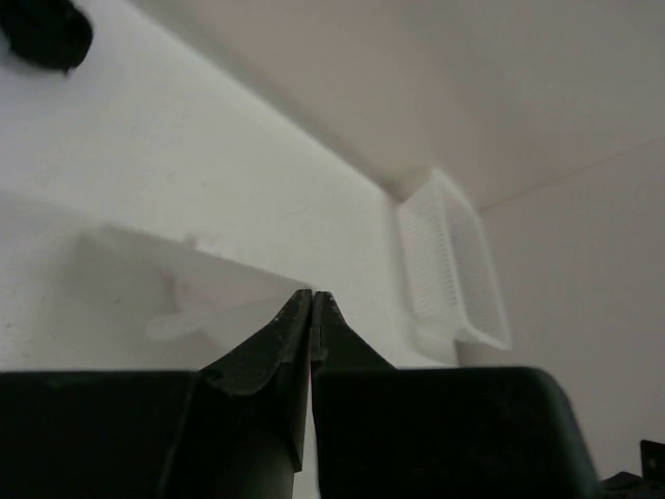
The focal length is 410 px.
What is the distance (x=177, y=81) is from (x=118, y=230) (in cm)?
22.2

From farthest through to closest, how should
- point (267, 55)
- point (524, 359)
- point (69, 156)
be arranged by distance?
point (524, 359), point (267, 55), point (69, 156)

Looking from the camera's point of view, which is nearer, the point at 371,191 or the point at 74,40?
the point at 74,40

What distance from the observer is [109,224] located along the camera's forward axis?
0.364m

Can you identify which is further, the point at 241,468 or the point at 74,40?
the point at 74,40

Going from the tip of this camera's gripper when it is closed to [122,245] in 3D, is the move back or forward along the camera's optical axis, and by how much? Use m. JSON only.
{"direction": "forward", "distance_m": 0.217}

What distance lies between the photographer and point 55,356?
0.980 ft

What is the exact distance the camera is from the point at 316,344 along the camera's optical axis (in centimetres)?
9.4

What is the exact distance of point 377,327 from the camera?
65.2cm

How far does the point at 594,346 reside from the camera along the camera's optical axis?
2.475 ft

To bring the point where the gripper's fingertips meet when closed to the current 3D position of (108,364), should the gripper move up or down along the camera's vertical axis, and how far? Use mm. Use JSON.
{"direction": "down", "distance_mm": 72}

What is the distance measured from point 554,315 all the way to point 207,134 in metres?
0.742

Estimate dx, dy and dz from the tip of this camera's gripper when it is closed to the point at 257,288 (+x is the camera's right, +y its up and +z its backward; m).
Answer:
(-0.075, -0.022, -0.328)

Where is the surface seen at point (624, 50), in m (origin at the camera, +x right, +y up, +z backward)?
(0.449, 0.306, -0.600)

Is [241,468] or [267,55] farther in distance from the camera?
[267,55]

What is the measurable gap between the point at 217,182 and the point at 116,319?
207 millimetres

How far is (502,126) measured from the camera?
0.733 meters

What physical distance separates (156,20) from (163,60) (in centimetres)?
6.1

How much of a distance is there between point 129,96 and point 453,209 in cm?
71.9

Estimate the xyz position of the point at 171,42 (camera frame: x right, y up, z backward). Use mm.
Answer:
(-192, 268, -504)

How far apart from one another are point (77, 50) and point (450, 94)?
0.529 m

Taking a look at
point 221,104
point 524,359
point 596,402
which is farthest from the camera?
point 524,359

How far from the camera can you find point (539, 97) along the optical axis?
672 mm

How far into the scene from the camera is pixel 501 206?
37.86 inches

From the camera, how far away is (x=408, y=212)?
33.34 inches

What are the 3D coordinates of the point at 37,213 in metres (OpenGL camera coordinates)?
(-0.230, 0.033, -0.321)

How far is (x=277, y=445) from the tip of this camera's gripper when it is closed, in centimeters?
9.4
